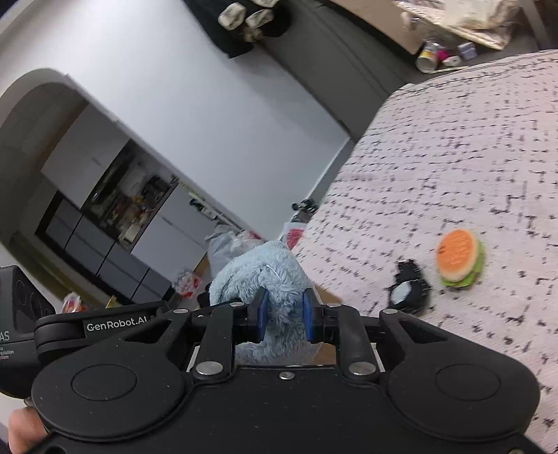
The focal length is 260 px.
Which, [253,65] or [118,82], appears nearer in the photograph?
[118,82]

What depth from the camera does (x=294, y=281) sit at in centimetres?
13.8

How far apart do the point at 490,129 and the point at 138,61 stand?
1541mm

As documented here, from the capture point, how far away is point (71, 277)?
88.59 inches

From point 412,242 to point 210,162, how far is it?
1210 mm

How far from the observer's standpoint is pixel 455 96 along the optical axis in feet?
1.249

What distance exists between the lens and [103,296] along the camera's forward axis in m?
2.445

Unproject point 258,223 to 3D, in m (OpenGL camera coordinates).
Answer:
(-0.156, 0.041, -1.461)

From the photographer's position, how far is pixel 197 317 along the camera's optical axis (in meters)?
0.093

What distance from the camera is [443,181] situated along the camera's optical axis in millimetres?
309

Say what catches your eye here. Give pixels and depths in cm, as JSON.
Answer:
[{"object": "plush toy", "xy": [261, 272], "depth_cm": 14.4}, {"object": "plush burger", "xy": [458, 258], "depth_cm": 20.5}, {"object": "small black-and-white toy", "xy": [409, 290], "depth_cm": 24.9}]

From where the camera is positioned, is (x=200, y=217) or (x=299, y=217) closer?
(x=299, y=217)

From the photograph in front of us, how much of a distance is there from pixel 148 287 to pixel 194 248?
0.902 metres

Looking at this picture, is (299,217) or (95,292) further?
(95,292)

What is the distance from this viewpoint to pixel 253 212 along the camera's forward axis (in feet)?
4.727

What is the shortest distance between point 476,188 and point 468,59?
512mm

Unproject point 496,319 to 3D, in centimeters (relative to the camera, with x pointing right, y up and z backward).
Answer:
(18.1, -7.6, -16.0)

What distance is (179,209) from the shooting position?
234.5cm
